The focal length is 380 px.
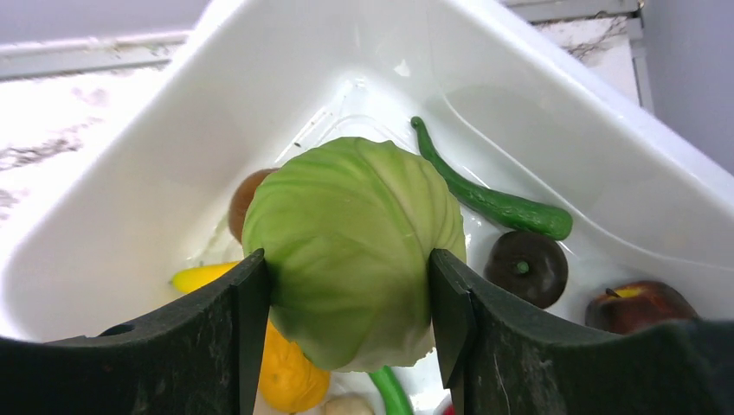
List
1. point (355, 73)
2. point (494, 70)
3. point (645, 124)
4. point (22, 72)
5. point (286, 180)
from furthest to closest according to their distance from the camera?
1. point (22, 72)
2. point (355, 73)
3. point (494, 70)
4. point (645, 124)
5. point (286, 180)

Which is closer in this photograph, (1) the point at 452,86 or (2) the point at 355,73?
(1) the point at 452,86

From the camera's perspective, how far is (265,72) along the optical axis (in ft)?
0.861

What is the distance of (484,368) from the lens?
81mm

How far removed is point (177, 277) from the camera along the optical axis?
12.45 inches

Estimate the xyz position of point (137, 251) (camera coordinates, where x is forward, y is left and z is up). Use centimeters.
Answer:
(27.6, 17.2, -3.1)

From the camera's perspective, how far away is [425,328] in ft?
0.436

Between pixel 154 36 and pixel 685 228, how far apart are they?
0.467 meters

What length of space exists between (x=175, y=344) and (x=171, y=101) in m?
0.187

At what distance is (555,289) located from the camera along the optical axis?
266 millimetres

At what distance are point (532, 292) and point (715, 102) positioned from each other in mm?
238

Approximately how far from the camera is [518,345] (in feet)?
0.209

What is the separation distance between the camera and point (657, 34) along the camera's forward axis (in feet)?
1.161

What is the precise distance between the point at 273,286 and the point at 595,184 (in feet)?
0.740

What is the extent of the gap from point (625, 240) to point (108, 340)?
1.055 feet

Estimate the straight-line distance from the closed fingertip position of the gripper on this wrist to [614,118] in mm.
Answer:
156

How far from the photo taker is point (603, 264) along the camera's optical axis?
1.035 feet

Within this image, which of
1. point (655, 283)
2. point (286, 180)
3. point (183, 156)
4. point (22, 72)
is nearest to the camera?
point (286, 180)

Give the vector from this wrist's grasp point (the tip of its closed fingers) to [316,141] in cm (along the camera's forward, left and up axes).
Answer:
(19.5, 4.2, 8.1)

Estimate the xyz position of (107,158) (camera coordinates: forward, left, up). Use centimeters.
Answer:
(20.6, 14.6, 2.9)

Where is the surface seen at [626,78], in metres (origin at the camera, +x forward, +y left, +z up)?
(0.338, -0.234, 0.120)

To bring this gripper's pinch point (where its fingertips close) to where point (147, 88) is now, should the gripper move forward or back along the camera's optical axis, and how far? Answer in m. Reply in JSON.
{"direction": "forward", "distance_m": 0.057}

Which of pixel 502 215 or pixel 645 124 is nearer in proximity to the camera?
pixel 645 124

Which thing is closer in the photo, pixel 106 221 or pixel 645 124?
pixel 645 124

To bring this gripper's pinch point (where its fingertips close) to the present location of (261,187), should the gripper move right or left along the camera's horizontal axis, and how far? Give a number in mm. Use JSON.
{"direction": "left", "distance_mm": 34}

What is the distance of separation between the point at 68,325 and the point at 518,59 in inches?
11.93

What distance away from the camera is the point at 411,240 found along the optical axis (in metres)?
0.127
